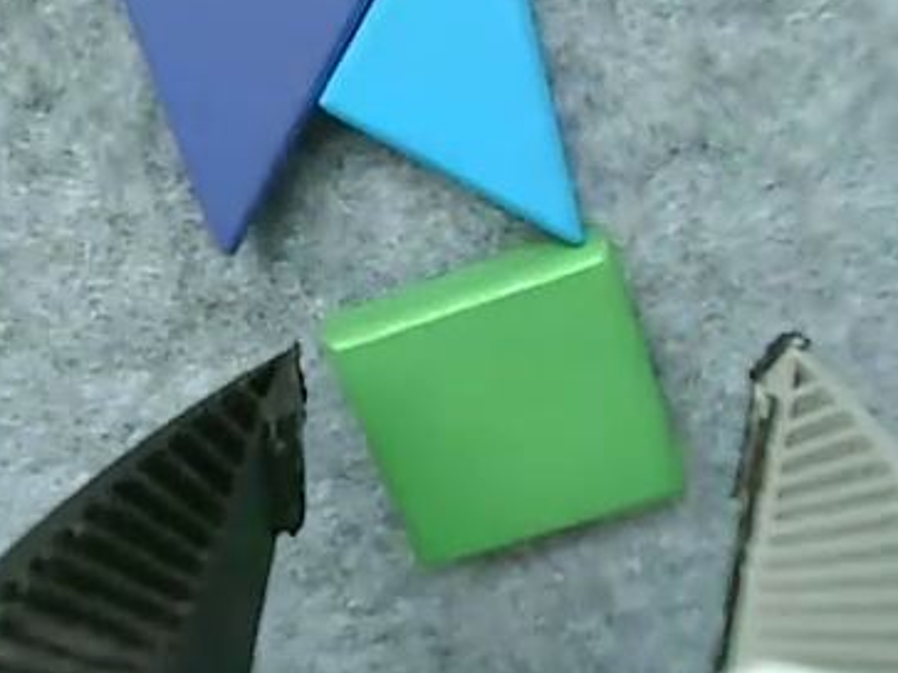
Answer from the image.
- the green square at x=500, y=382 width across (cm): 3
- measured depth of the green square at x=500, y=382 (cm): 13
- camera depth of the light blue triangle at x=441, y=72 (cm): 12
